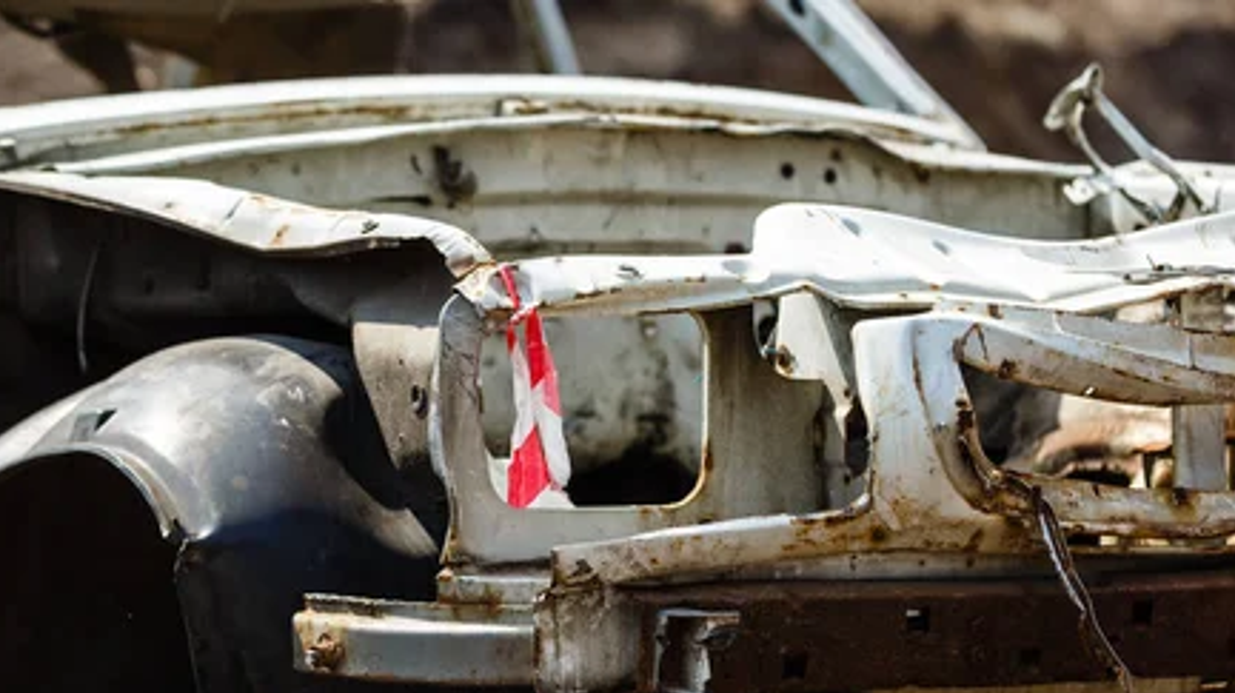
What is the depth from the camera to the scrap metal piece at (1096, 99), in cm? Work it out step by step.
Edges: (1065, 86), (1172, 221)
Physical size parallel to the image plane ≈ 31.9 cm
Size in the image = sqrt((1172 - 1065)^2 + (221 - 86)^2) = 172 px
Focal length ≈ 4990 px
Distance = focal length * physical size / size in the image = 4990 * 31.9 / 172 = 925.5 cm
